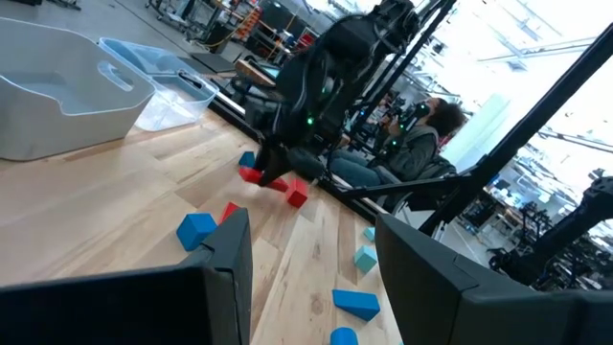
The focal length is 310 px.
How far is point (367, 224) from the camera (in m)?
0.76
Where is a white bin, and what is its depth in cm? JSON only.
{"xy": [75, 96], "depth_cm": 42.7}
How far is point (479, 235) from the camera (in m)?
4.06
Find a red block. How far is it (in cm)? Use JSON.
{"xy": [297, 195], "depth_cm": 59.3}
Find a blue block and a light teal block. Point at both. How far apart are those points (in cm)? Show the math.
Blue block: at (358, 303), depth ≈ 42.9 cm
Light teal block: at (365, 258), depth ≈ 54.6 cm
Gap across the image ≈ 4.4 cm
Depth gap = 54.6 - 42.9 = 11.7 cm
Distance = sqrt(gap across the image^2 + depth gap^2) = sqrt(4.4^2 + 11.7^2) = 12.5 cm
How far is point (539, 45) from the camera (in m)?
3.69
